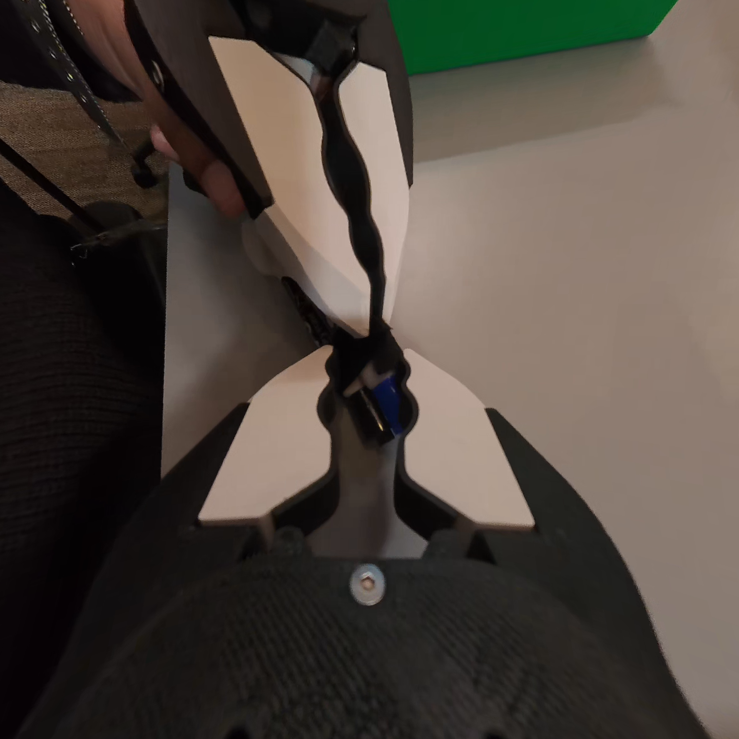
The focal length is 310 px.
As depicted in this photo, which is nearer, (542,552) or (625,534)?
(542,552)

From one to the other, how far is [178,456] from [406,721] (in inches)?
6.39

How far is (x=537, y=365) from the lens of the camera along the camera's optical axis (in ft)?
0.595

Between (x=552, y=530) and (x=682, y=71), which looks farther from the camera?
(x=682, y=71)

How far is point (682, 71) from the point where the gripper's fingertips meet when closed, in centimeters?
36.0

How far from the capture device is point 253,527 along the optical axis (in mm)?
63

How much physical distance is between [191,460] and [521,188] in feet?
0.826

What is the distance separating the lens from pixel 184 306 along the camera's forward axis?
18.4cm

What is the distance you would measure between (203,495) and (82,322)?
0.580ft

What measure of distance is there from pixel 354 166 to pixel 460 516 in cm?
11.6

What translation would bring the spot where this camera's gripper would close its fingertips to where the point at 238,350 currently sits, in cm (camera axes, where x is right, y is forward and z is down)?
(-7.5, 3.3, -0.4)

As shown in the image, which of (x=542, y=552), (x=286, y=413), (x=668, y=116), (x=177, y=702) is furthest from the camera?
(x=668, y=116)

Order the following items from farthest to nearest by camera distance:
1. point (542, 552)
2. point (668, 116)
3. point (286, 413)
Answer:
point (668, 116), point (286, 413), point (542, 552)

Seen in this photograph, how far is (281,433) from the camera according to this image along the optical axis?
0.084 metres

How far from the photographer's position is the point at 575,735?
37mm

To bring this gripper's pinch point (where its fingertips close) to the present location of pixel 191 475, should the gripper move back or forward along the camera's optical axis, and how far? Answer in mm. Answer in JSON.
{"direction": "back", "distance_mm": 74}

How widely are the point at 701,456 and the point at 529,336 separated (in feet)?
0.361

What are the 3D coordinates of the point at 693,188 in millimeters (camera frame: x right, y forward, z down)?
(228, 219, -128)

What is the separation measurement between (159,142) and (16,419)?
0.137m

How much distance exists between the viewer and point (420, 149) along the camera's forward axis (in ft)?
0.728

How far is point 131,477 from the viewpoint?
0.543ft

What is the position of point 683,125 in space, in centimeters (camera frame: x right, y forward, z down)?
(23.7, 23.4, -18.4)

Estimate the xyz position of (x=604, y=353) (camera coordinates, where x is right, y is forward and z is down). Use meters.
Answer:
(0.140, 0.184, -0.009)

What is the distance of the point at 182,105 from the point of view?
0.080 m

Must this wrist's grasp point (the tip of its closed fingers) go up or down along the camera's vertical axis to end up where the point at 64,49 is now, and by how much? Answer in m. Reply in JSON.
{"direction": "up", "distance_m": 0.139}

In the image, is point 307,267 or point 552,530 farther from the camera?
point 307,267

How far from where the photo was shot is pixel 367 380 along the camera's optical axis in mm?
137
